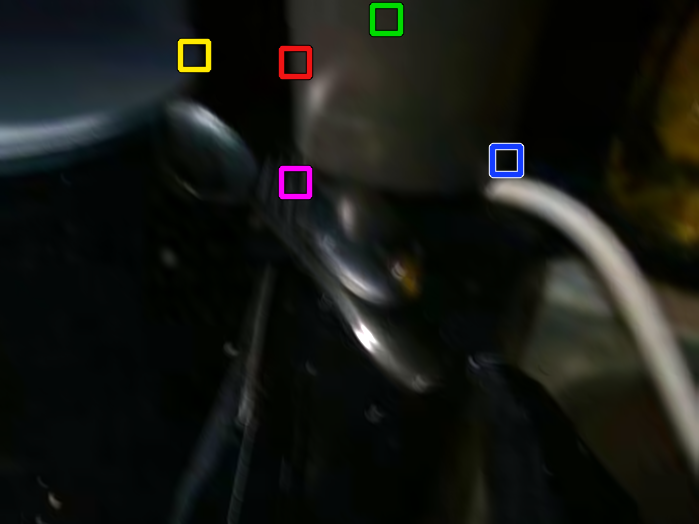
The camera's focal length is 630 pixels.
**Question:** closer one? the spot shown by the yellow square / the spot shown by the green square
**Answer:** the spot shown by the green square

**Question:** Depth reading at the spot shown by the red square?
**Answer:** around 295 mm

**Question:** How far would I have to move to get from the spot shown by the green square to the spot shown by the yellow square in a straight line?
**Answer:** around 152 mm

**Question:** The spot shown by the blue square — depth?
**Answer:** around 287 mm

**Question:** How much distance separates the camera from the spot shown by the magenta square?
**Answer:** around 280 mm

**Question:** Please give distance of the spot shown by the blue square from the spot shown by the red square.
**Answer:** around 108 mm

